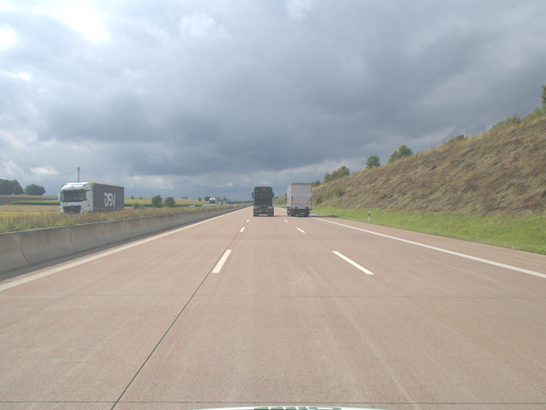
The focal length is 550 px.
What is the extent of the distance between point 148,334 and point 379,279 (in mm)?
5961

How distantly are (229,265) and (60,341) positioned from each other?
7518mm

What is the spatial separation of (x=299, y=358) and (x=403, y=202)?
54.9m

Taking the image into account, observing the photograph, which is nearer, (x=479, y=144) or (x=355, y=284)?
(x=355, y=284)

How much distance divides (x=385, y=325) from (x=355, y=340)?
91 cm

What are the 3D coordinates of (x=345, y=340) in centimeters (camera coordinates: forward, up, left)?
(626, -146, -82)

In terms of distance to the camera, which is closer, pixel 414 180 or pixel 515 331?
pixel 515 331

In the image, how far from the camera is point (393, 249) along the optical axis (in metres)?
18.9

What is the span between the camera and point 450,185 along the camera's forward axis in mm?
50988

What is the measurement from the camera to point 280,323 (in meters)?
7.05

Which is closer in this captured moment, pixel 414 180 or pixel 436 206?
pixel 436 206

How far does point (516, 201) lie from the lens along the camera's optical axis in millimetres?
33372

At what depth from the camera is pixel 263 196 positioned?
7021 centimetres

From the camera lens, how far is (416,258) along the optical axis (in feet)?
52.4

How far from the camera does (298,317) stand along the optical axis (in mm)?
7452

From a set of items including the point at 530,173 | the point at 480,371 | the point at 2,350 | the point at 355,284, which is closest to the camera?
the point at 480,371

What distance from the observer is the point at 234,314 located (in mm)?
7545

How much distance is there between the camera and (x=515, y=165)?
41.4 meters

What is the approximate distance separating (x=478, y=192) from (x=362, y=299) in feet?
117

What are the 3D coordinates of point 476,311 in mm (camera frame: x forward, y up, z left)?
(7909, -1453, -2914)

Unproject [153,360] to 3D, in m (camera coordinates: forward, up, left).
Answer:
(5.39, -1.45, 1.17)

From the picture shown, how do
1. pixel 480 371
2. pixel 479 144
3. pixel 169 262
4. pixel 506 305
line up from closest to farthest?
pixel 480 371 → pixel 506 305 → pixel 169 262 → pixel 479 144

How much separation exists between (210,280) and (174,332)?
4.41 metres
